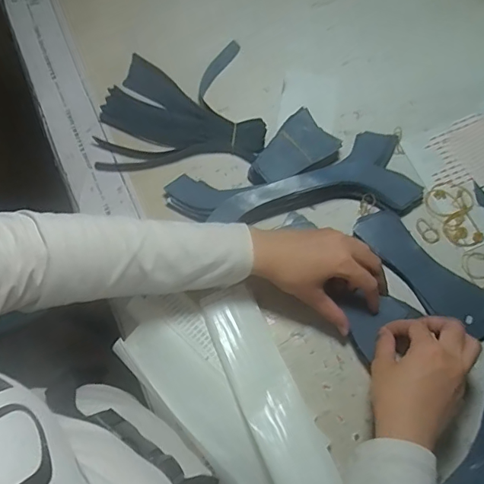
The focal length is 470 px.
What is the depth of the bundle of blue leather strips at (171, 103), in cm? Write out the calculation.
Endpoints: (92, 137), (265, 137)
Actual size ≈ 20.4 cm
Size in pixels = 265 − 92 = 173 px
Depth = focal length × actual size / size in pixels = 470 × 20.4 / 173 = 55.4 cm
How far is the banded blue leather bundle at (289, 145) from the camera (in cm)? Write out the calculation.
Endpoints: (313, 118), (251, 183)
Actual size ≈ 9.9 cm
Size in pixels = √((313 − 251)² + (183 − 118)²) = 90 px
Depth = focal length × actual size / size in pixels = 470 × 9.9 / 90 = 51.7 cm
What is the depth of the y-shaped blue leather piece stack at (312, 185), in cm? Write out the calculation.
Endpoints: (164, 190), (408, 177)
Actual size ≈ 26.8 cm
Size in pixels = √((408 − 164)² + (190 − 177)²) = 244 px
Depth = focal length × actual size / size in pixels = 470 × 26.8 / 244 = 51.6 cm
